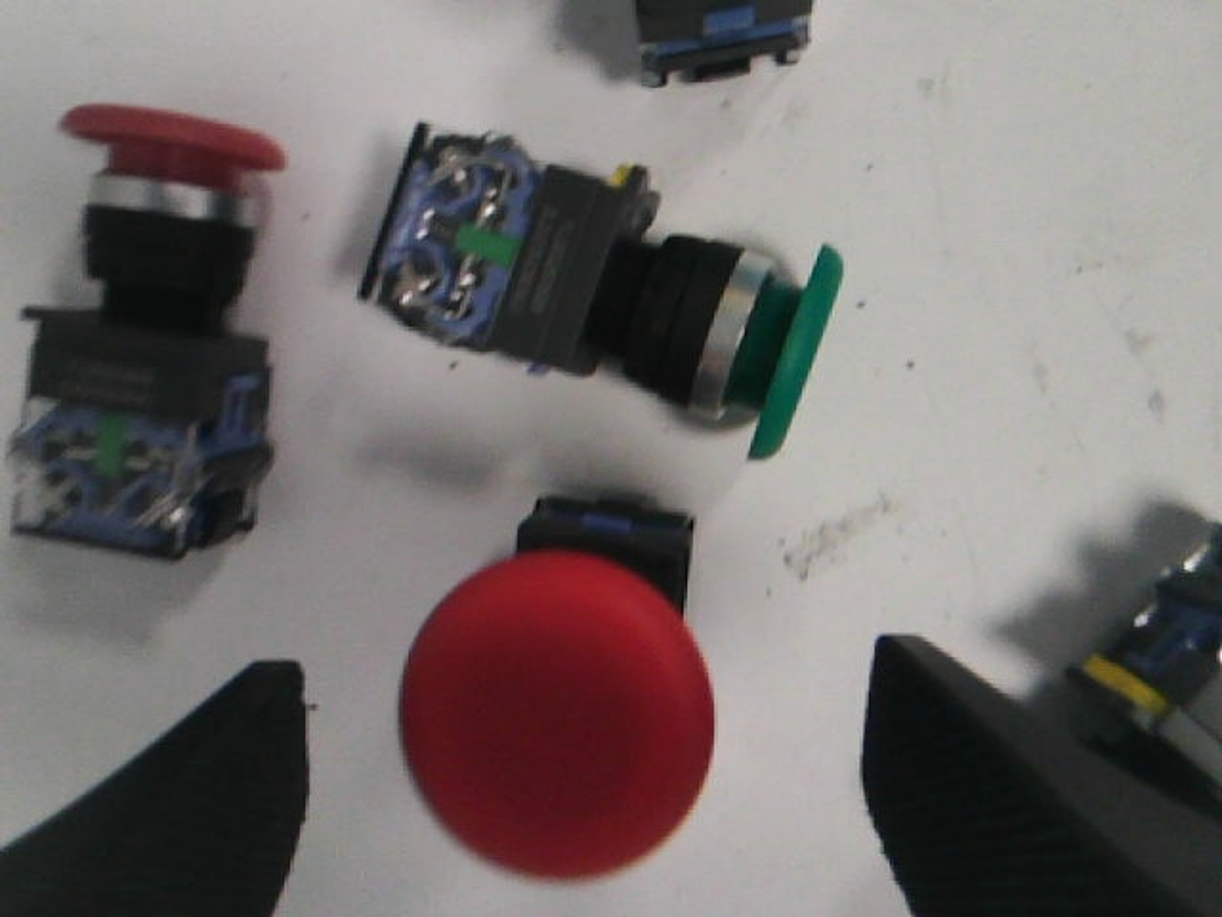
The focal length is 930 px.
### i wonder if the red button at (558,707) is wider than 70 millimetres
no

### In this picture, how far from the camera is the red button at (558,707)? Measure in millimetres.
~111 millimetres

